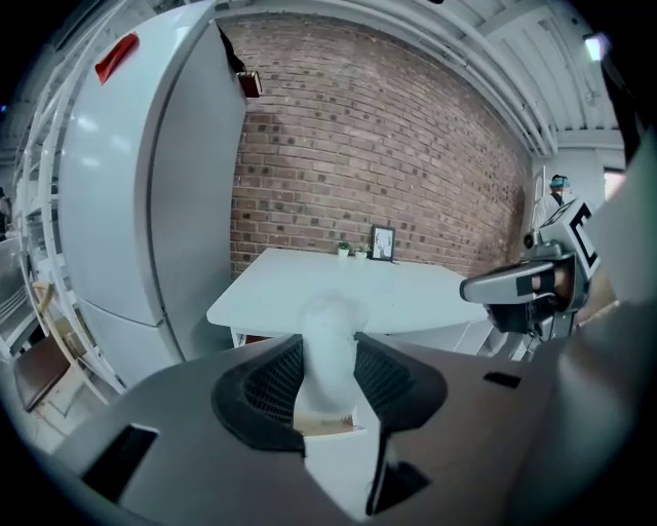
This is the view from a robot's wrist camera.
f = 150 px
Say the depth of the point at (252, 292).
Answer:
Depth: 15.2 in.
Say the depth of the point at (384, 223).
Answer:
Depth: 35.4 in.
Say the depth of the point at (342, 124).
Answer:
Depth: 26.9 in.
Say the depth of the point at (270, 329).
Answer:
Depth: 11.0 in.
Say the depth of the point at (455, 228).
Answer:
Depth: 39.9 in.
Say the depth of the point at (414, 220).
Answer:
Depth: 36.5 in.
